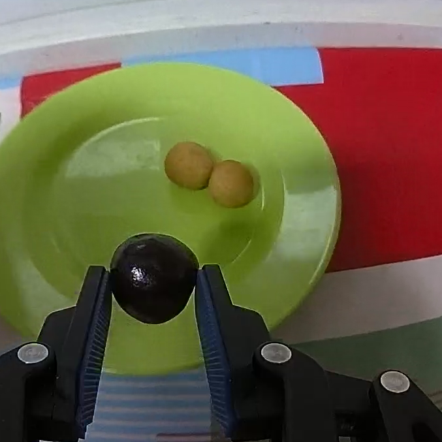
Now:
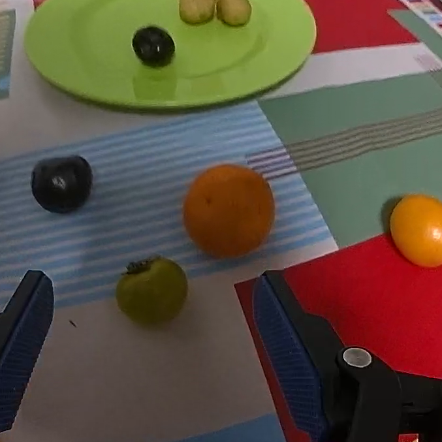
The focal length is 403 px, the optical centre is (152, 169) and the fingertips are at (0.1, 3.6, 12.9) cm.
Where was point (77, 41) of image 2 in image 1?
[33, 198]
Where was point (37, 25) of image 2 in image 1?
[4, 153]
